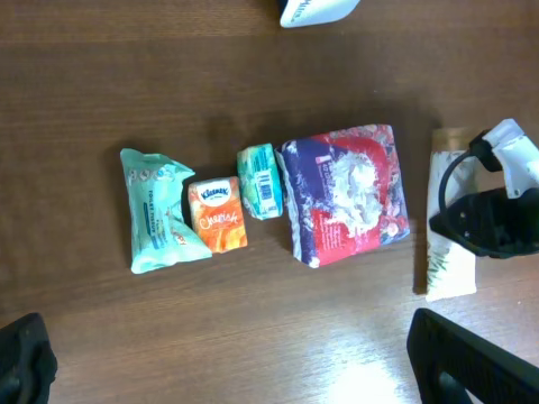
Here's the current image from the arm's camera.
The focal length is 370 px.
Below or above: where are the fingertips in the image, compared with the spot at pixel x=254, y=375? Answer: Above.
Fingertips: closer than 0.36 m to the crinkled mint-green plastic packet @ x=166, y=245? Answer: Yes.
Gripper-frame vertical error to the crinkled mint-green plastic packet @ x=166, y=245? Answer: Down: 0.122 m.
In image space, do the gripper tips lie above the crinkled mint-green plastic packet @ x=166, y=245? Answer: No.
